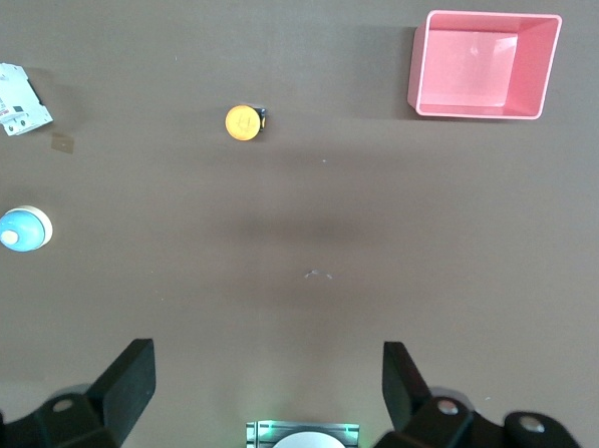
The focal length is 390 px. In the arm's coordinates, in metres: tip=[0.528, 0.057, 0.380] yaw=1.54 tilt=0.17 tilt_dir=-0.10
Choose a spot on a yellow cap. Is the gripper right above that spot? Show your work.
Yellow cap: pixel (243, 118)
Spot straight below the gripper: (290, 174)
Gap right in the image ≈ -0.050 m
Gap up in the image ≈ 0.079 m
Image right, in the arm's axes = (cos(yaw), sin(yaw)) = (cos(1.54), sin(1.54)) = (0.031, 1.000)
Image up, in the arm's axes = (-sin(yaw), cos(yaw)) = (-1.000, 0.031)
Move = gap right × image right + gap up × image up = -0.050 × (0.031, 1.000) + 0.079 × (-1.000, 0.031) = (-0.081, -0.048) m
New position = tip + move = (0.528, 0.057) + (-0.081, -0.048) = (0.447, 0.009) m
Length of the move = √((-0.081)² + (-0.048)²) = 0.094 m
Lined up (within 0.02 m)? 0.094 ≥ 0.02, so no
